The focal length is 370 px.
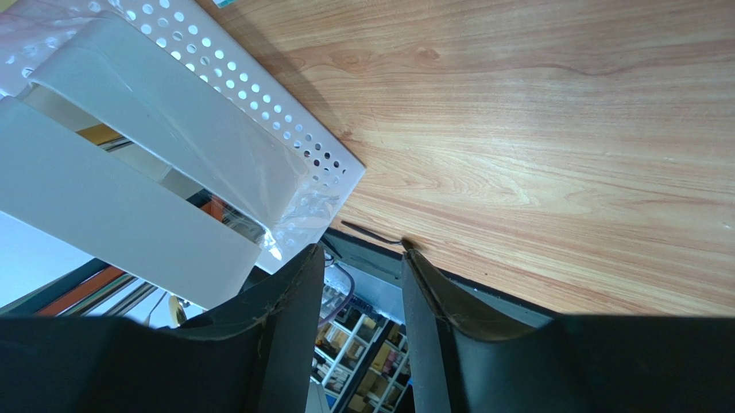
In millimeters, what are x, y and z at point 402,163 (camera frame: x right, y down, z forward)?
(26, -27, 243)

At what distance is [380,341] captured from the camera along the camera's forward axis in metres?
4.735

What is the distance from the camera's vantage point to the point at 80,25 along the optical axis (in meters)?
0.172

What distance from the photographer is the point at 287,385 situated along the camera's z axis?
8.2cm

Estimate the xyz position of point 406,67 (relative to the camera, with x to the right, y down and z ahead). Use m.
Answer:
(0.020, -0.061, 0.164)

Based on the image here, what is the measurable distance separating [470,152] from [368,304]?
869 mm

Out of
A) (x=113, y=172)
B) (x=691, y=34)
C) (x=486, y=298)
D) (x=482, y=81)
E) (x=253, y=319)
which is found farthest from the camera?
(x=486, y=298)

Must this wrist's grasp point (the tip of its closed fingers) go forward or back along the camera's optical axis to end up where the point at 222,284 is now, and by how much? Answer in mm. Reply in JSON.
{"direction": "forward", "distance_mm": 39}

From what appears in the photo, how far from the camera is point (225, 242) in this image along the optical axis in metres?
0.192

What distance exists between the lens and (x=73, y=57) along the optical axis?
16.2 cm

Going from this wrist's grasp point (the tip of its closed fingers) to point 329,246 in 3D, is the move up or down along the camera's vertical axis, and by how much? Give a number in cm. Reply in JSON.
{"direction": "down", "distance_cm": 5.0}

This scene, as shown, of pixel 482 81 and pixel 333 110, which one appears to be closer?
pixel 482 81

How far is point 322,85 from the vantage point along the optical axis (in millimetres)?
216

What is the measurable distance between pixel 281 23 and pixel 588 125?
14.8 centimetres

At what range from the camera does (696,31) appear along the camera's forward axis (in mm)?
93

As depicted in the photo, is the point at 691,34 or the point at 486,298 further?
the point at 486,298

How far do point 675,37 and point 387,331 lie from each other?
503.2 cm

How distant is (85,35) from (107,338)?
19.2 centimetres

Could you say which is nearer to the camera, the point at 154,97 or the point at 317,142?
the point at 154,97

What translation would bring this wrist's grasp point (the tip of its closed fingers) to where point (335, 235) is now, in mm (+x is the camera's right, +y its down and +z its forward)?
(-40, 27, 394)

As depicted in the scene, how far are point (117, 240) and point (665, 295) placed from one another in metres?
0.280

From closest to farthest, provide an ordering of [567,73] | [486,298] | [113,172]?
[567,73]
[113,172]
[486,298]

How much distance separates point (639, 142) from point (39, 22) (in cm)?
25.6

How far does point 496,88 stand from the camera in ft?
0.474

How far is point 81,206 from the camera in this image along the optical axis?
0.159 meters

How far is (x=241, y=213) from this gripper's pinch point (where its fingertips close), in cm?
8.0

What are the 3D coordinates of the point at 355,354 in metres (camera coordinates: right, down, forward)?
(-0.084, 1.777, 4.402)
